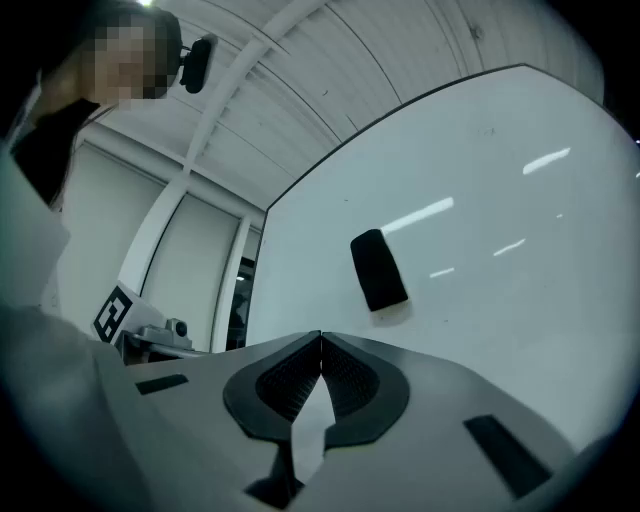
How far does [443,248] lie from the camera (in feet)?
0.53

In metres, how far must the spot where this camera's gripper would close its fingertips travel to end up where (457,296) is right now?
0.16

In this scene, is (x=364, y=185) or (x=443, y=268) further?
(x=364, y=185)

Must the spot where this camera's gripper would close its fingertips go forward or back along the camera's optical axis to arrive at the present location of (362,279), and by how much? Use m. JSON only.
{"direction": "forward", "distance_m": 0.117}

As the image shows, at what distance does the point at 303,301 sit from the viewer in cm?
30.6

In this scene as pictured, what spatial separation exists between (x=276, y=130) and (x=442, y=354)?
70.01 inches

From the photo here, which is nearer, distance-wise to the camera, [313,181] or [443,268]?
[443,268]

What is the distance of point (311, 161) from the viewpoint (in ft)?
4.81

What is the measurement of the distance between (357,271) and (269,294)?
0.29 m

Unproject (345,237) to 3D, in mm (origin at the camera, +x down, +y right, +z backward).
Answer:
(-35, 47, -288)

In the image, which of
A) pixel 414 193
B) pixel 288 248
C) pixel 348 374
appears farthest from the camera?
pixel 288 248

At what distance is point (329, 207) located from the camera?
0.36m

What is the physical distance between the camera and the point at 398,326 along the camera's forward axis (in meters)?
0.17

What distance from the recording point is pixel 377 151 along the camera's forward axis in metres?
0.31

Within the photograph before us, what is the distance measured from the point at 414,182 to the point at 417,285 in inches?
6.92

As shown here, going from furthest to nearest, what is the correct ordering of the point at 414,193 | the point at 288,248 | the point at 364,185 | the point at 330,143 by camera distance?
the point at 330,143, the point at 288,248, the point at 364,185, the point at 414,193

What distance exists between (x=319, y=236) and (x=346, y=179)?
0.16 metres

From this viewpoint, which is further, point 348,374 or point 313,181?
point 313,181

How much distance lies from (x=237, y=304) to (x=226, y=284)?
290 millimetres

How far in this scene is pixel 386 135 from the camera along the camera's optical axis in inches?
12.22

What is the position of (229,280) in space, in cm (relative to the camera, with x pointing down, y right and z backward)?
(28.3, -102.8, -153.8)

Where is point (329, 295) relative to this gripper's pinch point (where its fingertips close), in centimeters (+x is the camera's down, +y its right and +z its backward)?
(1.9, 2.2, -15.8)

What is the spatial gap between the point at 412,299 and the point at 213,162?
7.119 ft

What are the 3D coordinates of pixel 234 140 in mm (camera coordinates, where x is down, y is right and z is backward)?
(-1199, -901, -1225)

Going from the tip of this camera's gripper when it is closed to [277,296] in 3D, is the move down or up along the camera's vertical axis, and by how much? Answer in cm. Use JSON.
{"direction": "down", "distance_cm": 5.6}

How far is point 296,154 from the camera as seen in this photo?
139.8 centimetres

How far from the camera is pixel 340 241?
0.29 m
